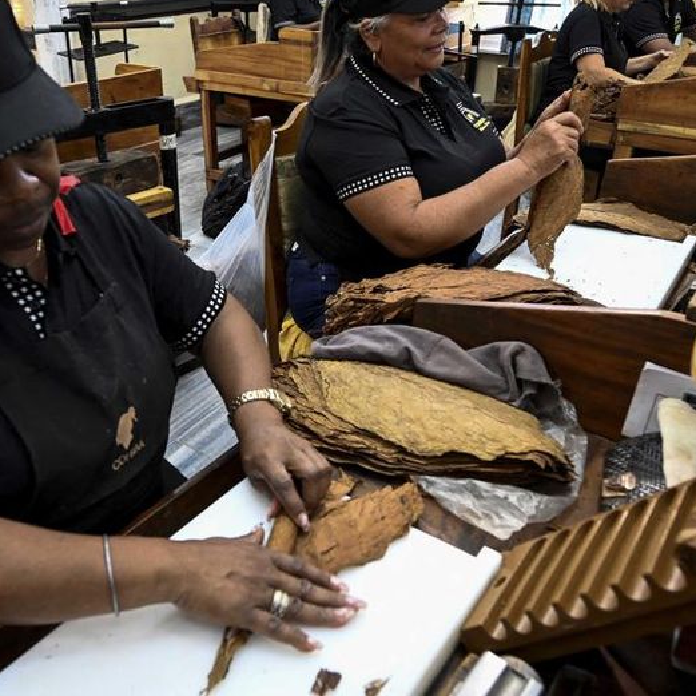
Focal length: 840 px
How far from the camera would you say the grey cloth at (488, 380) is? -> Somewhere near 1105 millimeters.
